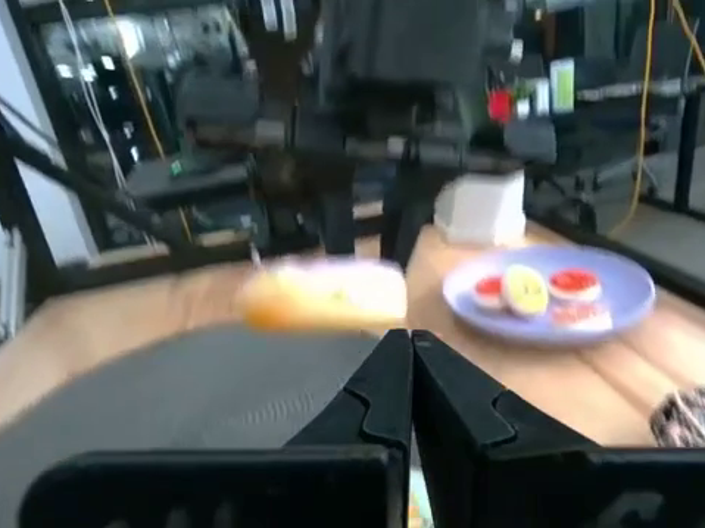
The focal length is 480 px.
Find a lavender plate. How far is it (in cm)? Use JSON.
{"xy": [627, 299], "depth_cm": 44.6}
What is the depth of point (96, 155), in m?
3.32
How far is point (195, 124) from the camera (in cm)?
20.0
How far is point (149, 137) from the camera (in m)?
3.35
